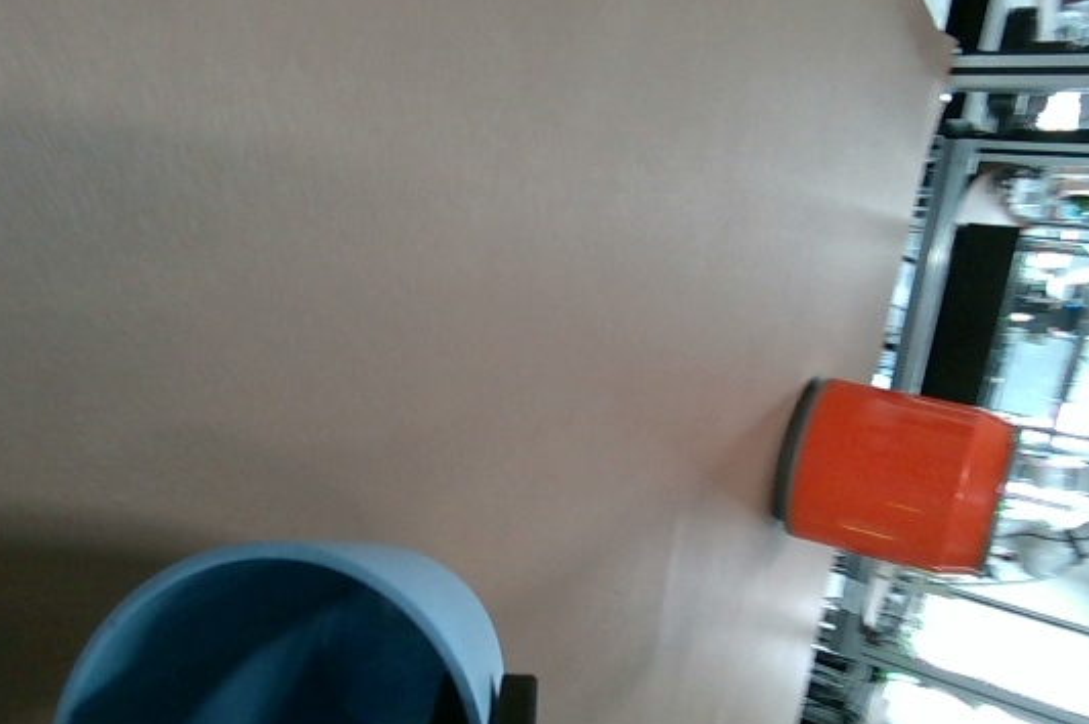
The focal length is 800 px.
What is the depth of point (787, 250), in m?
0.669
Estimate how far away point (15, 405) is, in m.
0.182
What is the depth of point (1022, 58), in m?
1.031
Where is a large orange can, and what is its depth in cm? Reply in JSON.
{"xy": [889, 473], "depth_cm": 76.1}
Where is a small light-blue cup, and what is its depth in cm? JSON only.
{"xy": [293, 661], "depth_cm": 21.2}
